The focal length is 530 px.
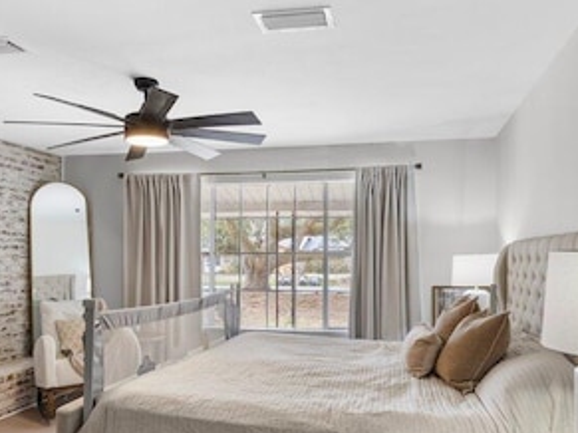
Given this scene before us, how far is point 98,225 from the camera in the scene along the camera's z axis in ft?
18.4

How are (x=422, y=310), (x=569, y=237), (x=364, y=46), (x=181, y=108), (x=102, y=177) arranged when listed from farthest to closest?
(x=102, y=177)
(x=422, y=310)
(x=181, y=108)
(x=364, y=46)
(x=569, y=237)

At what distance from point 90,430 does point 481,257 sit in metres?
3.01

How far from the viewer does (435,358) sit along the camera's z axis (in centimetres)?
249

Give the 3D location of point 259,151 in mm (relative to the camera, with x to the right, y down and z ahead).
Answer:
(-274, -594, 5241)

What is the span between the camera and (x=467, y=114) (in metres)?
4.01

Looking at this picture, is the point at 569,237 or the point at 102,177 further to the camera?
the point at 102,177

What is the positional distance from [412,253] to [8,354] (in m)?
3.75

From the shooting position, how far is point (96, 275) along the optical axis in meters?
5.57

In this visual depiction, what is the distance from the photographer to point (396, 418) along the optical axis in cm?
188

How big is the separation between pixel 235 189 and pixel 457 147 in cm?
216

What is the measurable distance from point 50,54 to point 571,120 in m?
2.69

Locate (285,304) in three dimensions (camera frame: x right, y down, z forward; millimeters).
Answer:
(-29, 895, 5223)

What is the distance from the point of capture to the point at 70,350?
445 cm

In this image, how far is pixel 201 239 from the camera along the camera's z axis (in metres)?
5.38

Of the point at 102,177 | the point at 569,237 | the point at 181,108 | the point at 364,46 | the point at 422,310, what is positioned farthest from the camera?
the point at 102,177

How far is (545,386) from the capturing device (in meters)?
1.77

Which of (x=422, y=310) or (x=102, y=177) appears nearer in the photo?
(x=422, y=310)

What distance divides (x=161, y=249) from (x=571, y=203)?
12.5ft

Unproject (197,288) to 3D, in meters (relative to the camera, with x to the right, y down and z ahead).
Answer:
(-0.88, 0.73, 5.21)

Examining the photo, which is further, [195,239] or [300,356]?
[195,239]

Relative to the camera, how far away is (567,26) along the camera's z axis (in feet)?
8.25

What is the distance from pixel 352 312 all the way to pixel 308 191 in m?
1.25
